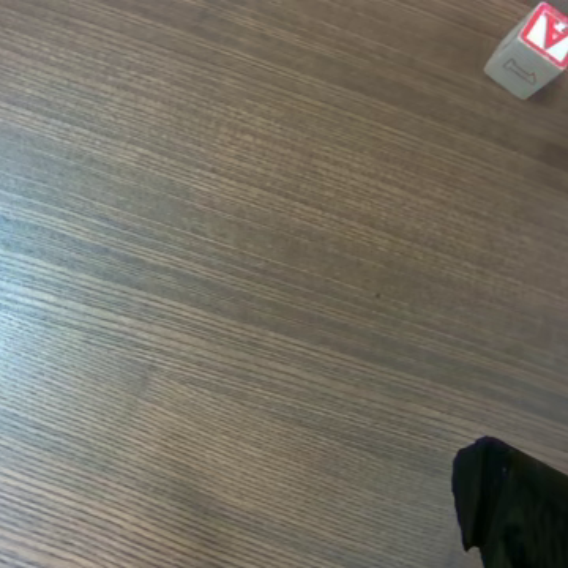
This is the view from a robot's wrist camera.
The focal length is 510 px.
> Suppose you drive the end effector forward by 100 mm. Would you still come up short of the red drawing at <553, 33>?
Yes.
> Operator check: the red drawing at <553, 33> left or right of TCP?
Right.
